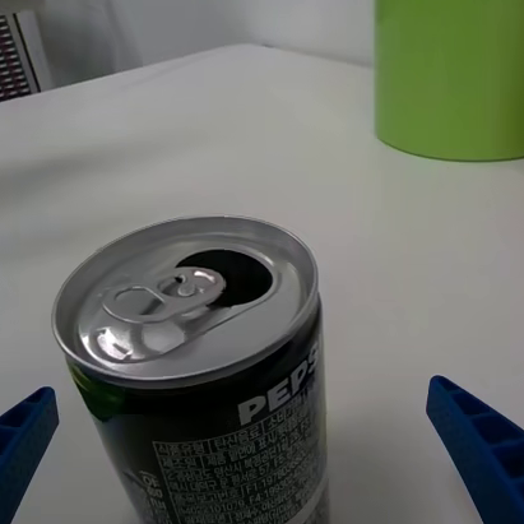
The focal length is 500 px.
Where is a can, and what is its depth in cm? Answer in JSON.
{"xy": [202, 422], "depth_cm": 8.4}
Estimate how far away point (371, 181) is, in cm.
35.4
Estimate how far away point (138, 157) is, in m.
0.451
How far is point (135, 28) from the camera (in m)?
1.245
